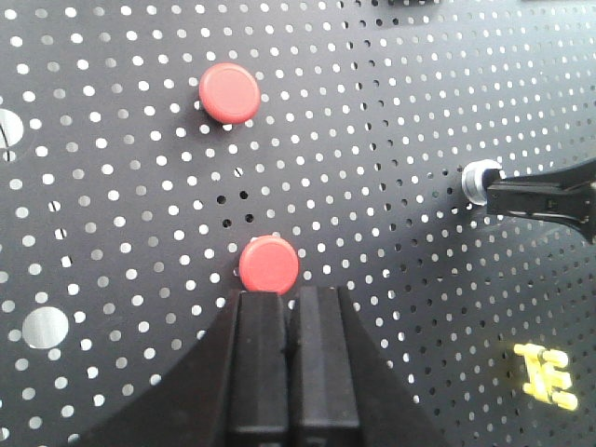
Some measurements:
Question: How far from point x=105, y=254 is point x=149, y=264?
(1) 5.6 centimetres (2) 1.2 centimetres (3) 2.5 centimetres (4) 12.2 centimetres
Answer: (3) 2.5 centimetres

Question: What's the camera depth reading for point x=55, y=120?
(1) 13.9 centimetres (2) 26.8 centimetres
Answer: (2) 26.8 centimetres

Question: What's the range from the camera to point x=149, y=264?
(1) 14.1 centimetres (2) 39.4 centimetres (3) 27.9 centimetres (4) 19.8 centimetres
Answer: (3) 27.9 centimetres

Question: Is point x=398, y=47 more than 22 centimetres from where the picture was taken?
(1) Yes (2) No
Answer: (1) Yes

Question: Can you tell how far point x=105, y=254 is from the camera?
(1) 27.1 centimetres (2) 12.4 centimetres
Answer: (1) 27.1 centimetres

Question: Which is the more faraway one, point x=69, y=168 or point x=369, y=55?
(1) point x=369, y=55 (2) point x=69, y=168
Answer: (1) point x=369, y=55

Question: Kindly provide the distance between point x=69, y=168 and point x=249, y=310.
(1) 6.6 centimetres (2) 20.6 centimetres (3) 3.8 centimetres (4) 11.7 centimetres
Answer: (2) 20.6 centimetres

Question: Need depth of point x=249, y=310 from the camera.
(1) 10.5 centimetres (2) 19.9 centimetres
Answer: (1) 10.5 centimetres

